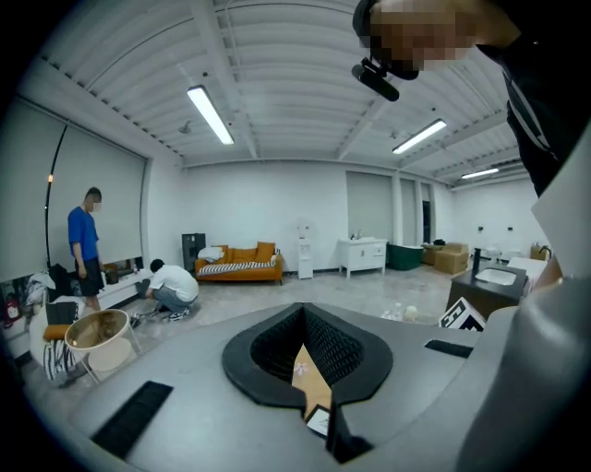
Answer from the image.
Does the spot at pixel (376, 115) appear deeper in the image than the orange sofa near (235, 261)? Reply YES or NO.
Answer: NO
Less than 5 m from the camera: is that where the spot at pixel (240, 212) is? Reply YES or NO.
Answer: YES
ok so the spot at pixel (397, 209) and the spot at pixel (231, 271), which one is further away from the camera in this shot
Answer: spot at pixel (397, 209)
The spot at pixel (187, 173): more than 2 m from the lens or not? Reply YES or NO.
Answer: YES
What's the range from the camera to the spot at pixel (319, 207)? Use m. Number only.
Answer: 3.2
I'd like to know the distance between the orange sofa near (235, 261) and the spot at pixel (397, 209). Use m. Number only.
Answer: 4.3
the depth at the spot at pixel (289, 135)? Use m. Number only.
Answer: 2.3
